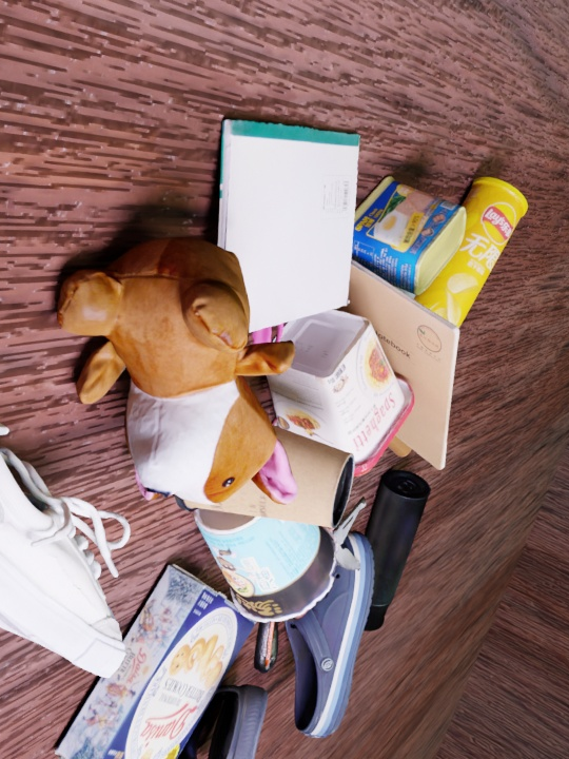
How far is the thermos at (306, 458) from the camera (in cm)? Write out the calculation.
Opposite edges: (182, 501), (336, 523)
Real size parallel to the image plane ≈ 12.4 cm
Size in pixels = √((336 - 182)² + (523 - 501)²) = 156 px
Focal length ≈ 970 px
Depth = focal length × real size / size in pixels = 970 × 12.4 / 156 = 77.1 cm
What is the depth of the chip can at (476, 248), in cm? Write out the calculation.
Opposite edges: (508, 182), (433, 312)
Real size parallel to the image plane ≈ 17.3 cm
Size in pixels = √((508 - 433)² + (312 - 182)²) = 150 px
Depth = focal length × real size / size in pixels = 970 × 17.3 / 150 = 111.9 cm
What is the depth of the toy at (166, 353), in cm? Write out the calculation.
Opposite edges: (186, 237), (186, 501)
Real size parallel to the image plane ≈ 17.0 cm
Size in pixels = 501 - 237 = 264 px
Depth = focal length × real size / size in pixels = 970 × 17.0 / 264 = 62.5 cm
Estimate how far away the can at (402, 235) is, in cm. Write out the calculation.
Opposite edges: (356, 209), (451, 257)
Real size parallel to the image plane ≈ 10.0 cm
Size in pixels = √((451 - 356)² + (257 - 209)²) = 106 px
Depth = focal length × real size / size in pixels = 970 × 10.0 / 106 = 91.5 cm
